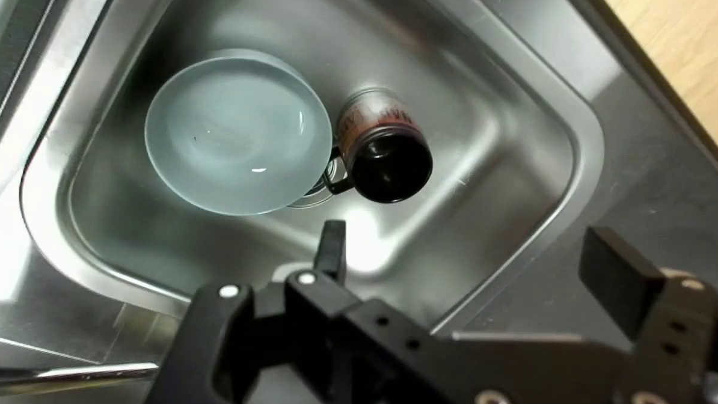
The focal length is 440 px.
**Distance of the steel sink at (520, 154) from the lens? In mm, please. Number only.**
524

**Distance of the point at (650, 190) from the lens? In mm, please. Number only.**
483

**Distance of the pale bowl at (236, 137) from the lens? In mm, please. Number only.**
509

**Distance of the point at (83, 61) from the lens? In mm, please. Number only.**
313

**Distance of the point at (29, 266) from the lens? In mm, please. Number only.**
505

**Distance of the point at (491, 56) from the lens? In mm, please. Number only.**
366

